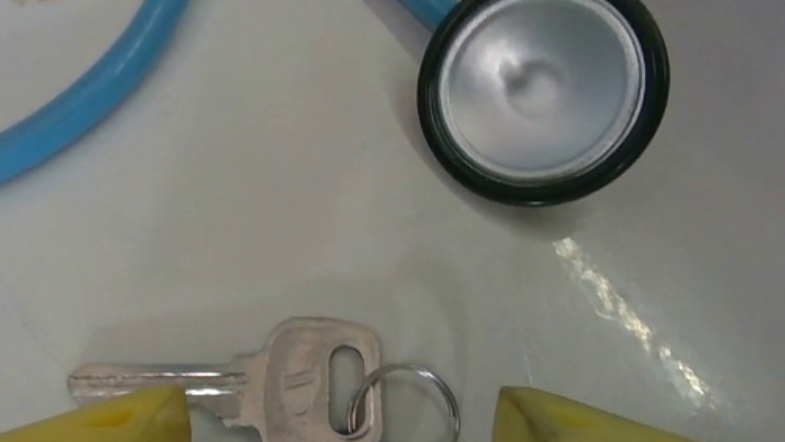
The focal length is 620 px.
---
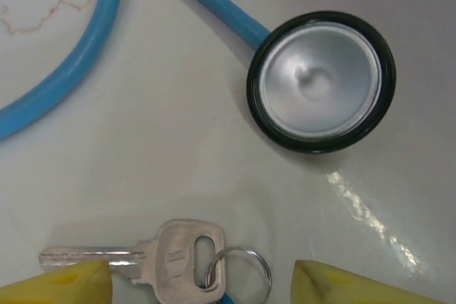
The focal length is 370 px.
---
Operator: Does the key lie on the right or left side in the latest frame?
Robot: left
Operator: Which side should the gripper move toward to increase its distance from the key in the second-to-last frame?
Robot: right
